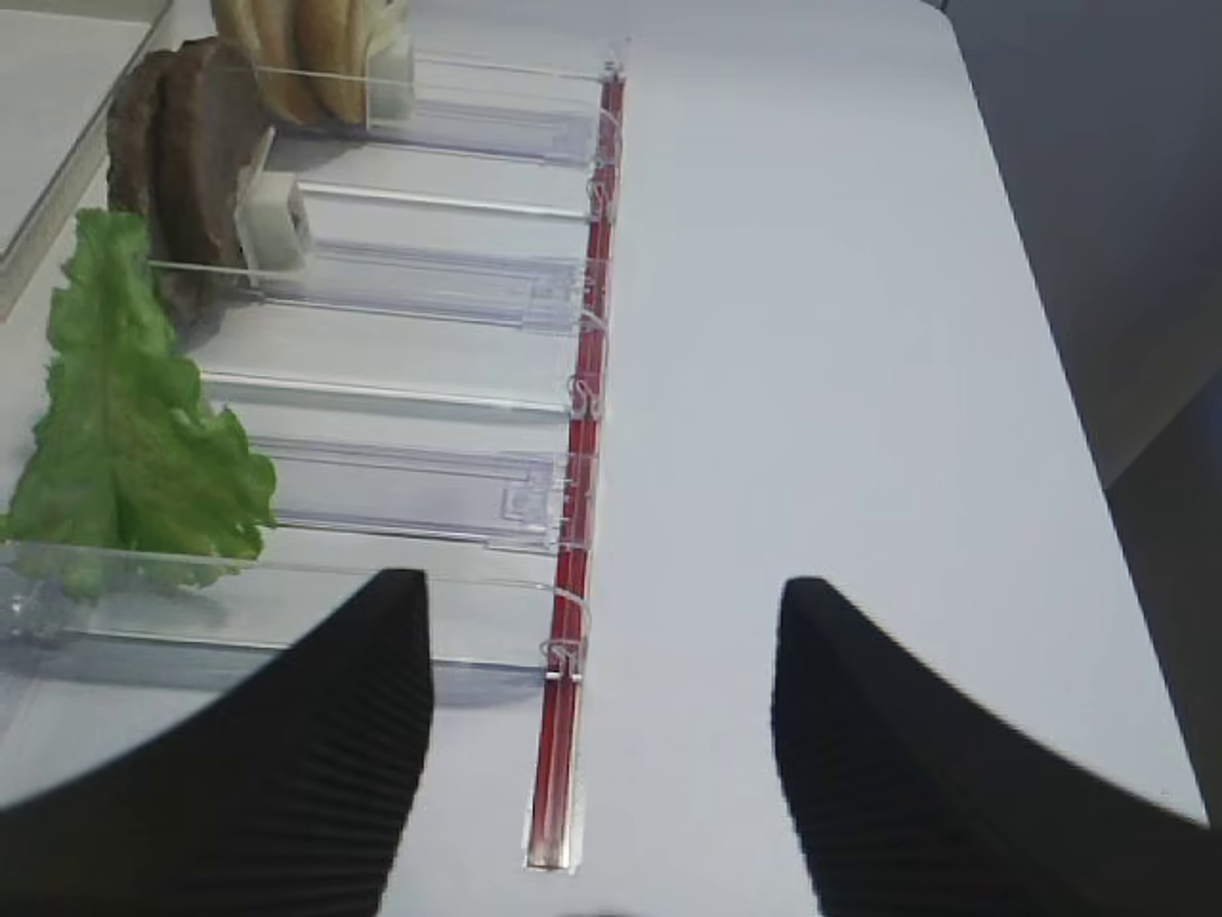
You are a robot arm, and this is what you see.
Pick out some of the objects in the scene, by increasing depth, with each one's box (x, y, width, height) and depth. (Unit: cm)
- green lettuce leaf: [0, 210, 277, 350]; 26.7 cm
- brown burger patty: [107, 52, 101, 279]; 30.3 cm
- brown burger patty: [155, 38, 114, 231]; 32.7 cm
- bread bun slice: [212, 0, 115, 124]; 38.9 cm
- bread bun slice: [296, 0, 73, 124]; 39.6 cm

